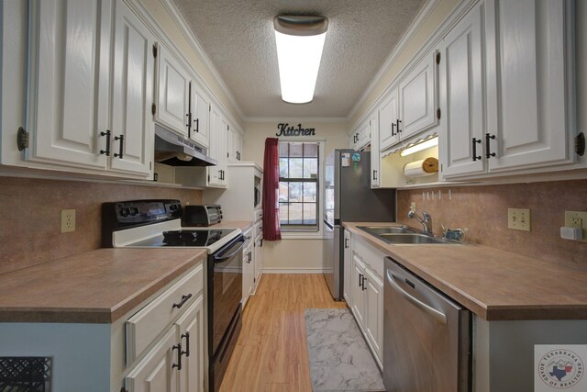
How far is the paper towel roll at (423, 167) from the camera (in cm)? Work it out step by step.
Opposite edges: (403, 170), (438, 164)
Physical size ≈ 29.1 cm
Size in the image = √((438 − 403)² + (170 − 164)²) = 36 px
Focal length ≈ 250 px
Depth = focal length × physical size ÷ size in the image = 250 × 29.1 ÷ 36 = 202.1 cm
